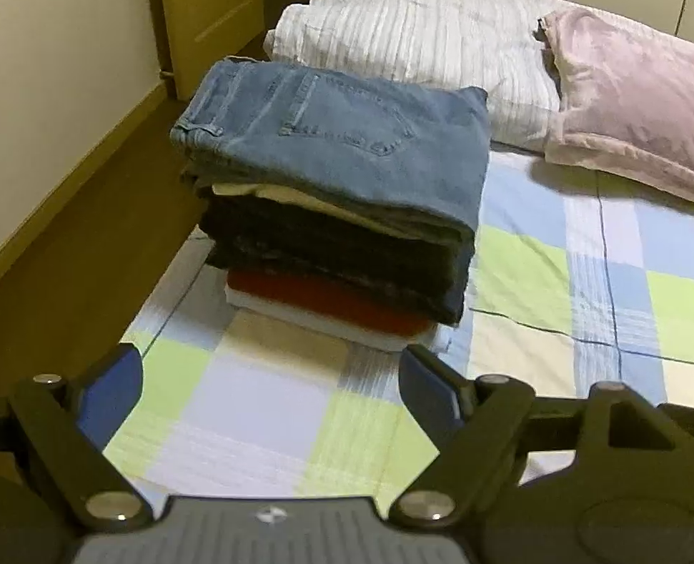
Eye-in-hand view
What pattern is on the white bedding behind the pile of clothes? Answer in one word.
Striped
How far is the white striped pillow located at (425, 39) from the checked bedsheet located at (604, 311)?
Roughly 563 millimeters in a straight line.
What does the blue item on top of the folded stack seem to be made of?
It seems to be made of denim.
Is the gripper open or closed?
The gripper is open.
